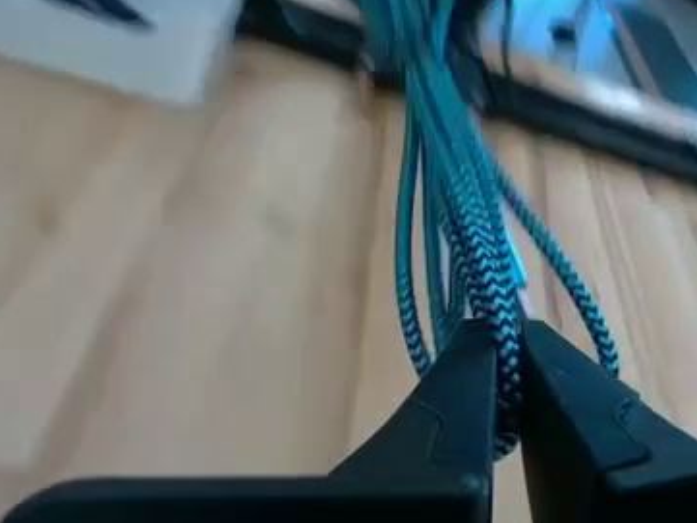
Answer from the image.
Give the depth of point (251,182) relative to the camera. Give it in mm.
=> The depth is 452 mm.
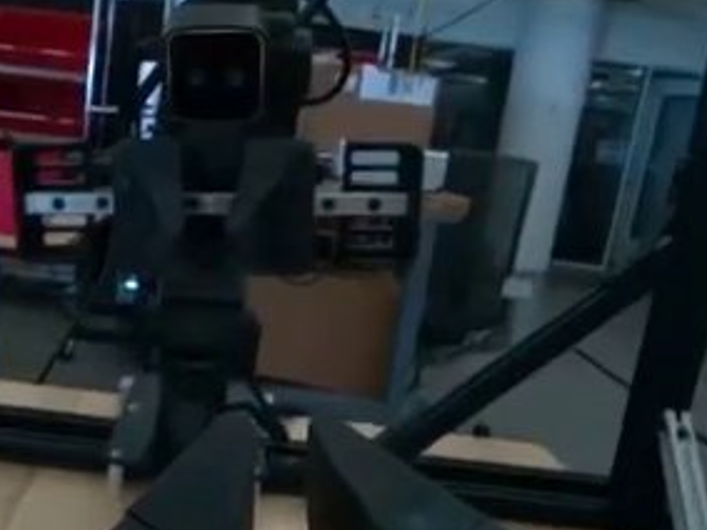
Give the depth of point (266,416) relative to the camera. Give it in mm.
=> The depth is 685 mm.
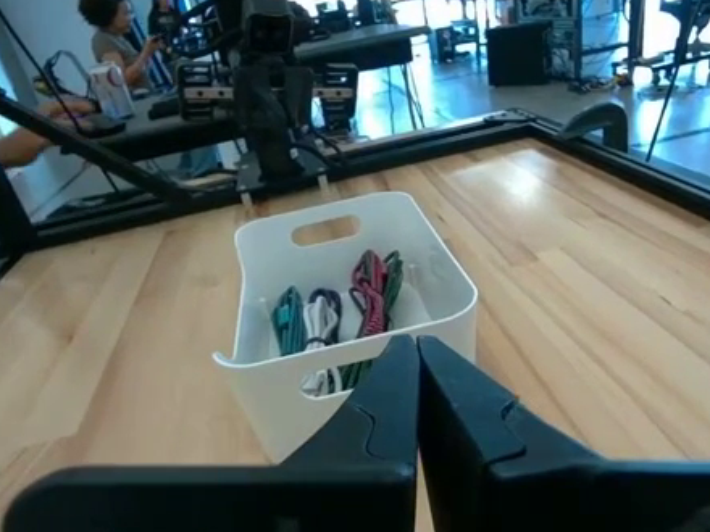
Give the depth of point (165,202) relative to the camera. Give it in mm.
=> The depth is 715 mm.
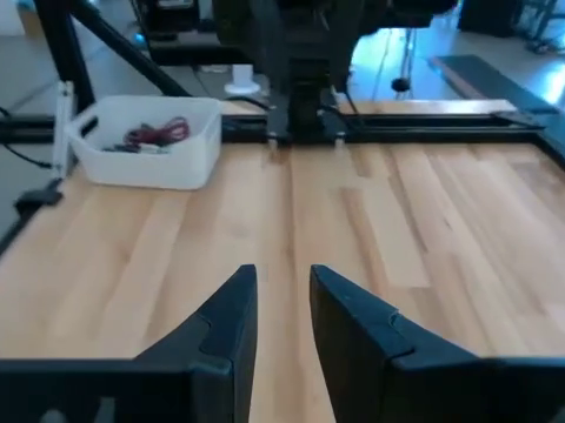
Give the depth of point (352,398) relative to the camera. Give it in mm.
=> The depth is 78 mm.
